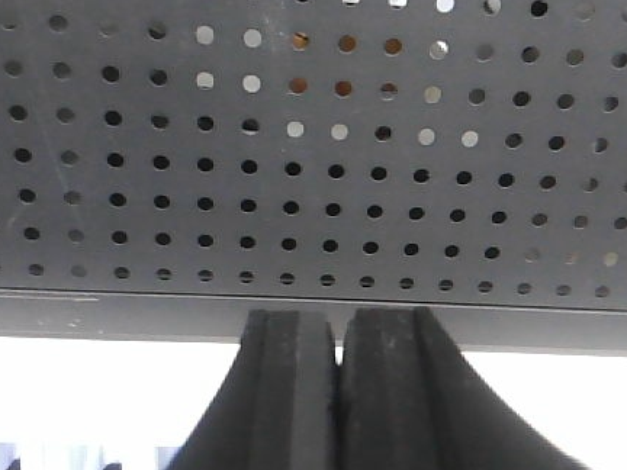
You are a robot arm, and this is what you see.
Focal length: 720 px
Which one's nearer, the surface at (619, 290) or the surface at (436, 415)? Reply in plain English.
When the surface at (619, 290) and the surface at (436, 415) are compared by distance to the camera, the closer is the surface at (436, 415).
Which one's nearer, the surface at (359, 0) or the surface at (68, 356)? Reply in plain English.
When the surface at (359, 0) and the surface at (68, 356) are compared by distance to the camera, the closer is the surface at (359, 0).
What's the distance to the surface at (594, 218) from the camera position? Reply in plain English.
From the viewpoint of this photo, the surface at (594, 218) is 27.8 cm away.
